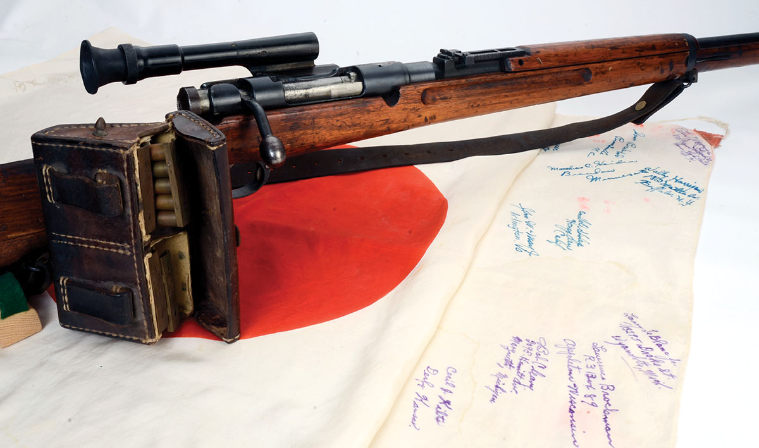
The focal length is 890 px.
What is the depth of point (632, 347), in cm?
65.7
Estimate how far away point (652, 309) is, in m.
0.697
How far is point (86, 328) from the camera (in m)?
0.649
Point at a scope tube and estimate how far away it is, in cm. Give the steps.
Location: (193, 57)
Edge pixels: (79, 67), (318, 46)
Size in the image = √((318 - 79)² + (67 - 46)²) = 240 px
True size ≈ 18.8 cm
Depth = focal length · true size / size in the image = 890 · 18.8 / 240 = 69.7 cm
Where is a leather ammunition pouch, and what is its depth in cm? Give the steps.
Location: (139, 227)
Edge pixels: (100, 127), (178, 325)
Size in the image = √((178 - 100)² + (325 - 127)²) = 213 px
True size ≈ 14.8 cm
Depth = focal length · true size / size in the image = 890 · 14.8 / 213 = 61.8 cm
